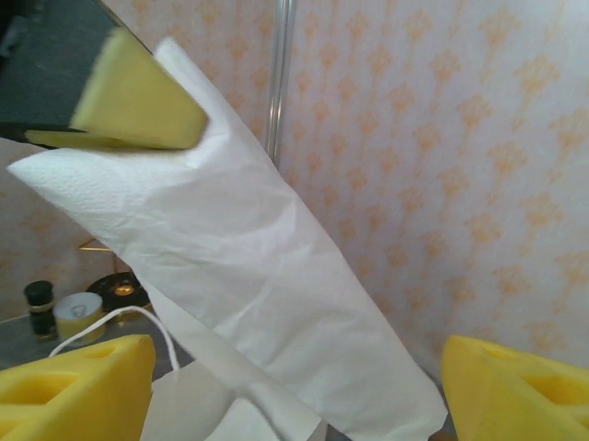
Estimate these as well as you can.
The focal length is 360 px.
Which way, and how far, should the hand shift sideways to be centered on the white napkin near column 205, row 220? Left by 3.3 cm.
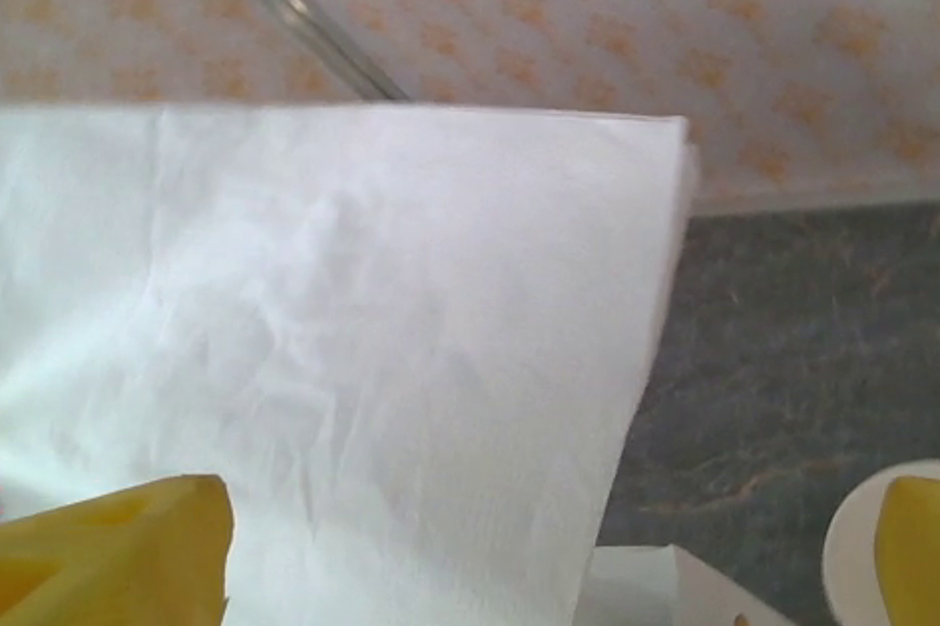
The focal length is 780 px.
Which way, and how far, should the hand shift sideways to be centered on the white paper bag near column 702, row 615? Right by 5.6 cm.
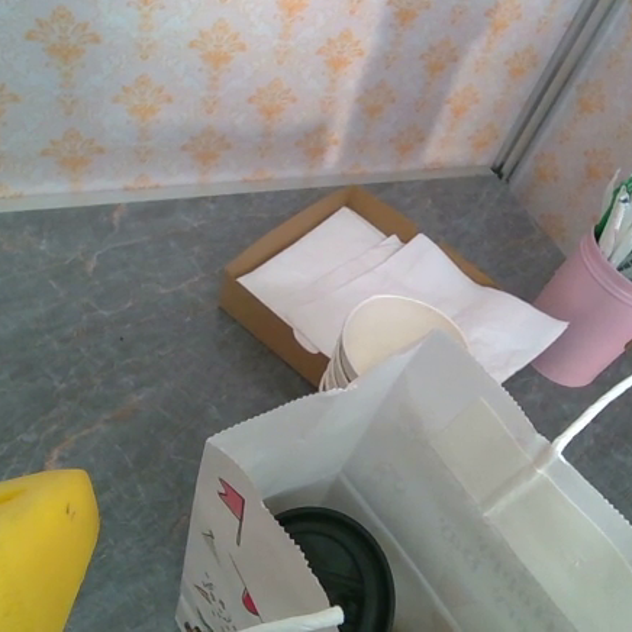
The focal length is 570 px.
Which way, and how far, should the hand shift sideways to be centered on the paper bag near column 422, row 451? Right by 2.6 cm.
